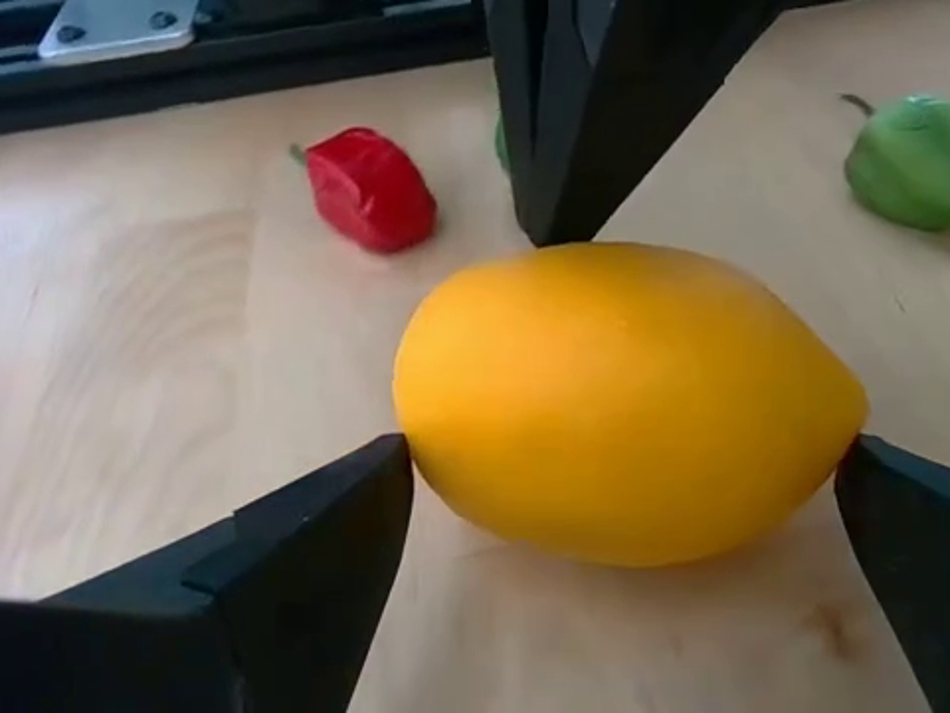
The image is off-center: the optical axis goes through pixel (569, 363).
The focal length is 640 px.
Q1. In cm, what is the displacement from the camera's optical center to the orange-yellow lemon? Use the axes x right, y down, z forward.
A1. [0.8, 0.5, 8.3]

